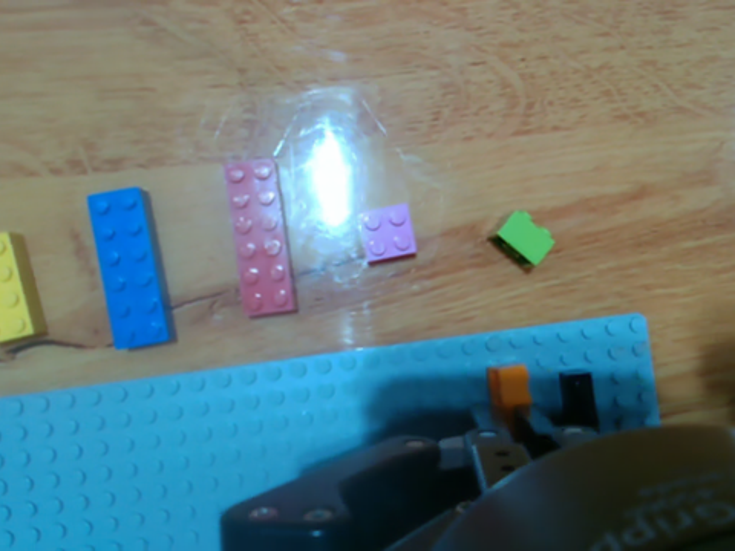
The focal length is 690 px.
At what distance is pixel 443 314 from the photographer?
0.23 meters

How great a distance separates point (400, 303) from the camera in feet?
0.74

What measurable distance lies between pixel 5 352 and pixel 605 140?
0.21 m

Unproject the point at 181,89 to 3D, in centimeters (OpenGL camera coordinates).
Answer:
(-6.0, 6.0, -22.6)

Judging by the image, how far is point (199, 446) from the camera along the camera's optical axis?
0.22m

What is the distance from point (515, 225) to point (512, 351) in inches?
1.64

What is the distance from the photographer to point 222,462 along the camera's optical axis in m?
0.22

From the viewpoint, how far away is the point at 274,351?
22.6 cm

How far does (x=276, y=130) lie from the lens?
22.7 cm

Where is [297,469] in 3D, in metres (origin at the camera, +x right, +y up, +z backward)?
(-0.022, -0.062, -0.222)

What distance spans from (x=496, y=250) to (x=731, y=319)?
83mm

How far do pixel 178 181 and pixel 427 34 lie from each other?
95mm

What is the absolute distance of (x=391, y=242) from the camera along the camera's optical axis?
218 mm

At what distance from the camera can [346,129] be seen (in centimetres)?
22.7

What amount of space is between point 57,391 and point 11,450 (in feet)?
0.07

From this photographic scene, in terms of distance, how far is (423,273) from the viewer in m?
0.23

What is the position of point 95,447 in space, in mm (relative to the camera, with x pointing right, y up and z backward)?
(-85, -54, -221)

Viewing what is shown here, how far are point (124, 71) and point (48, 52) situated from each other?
2.4 centimetres
